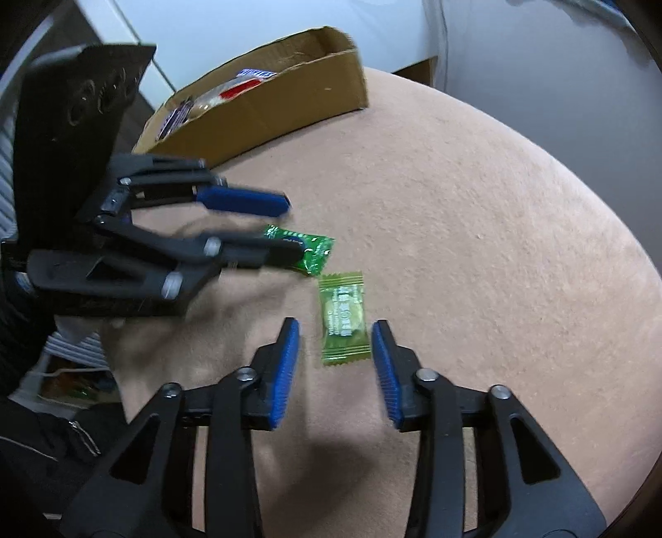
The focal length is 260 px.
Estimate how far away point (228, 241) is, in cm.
10.9
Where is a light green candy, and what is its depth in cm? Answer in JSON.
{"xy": [344, 319], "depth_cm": 12.8}
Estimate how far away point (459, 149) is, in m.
0.161
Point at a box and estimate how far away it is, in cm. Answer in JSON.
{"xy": [273, 108], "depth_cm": 18.8}
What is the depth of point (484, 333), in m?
0.110
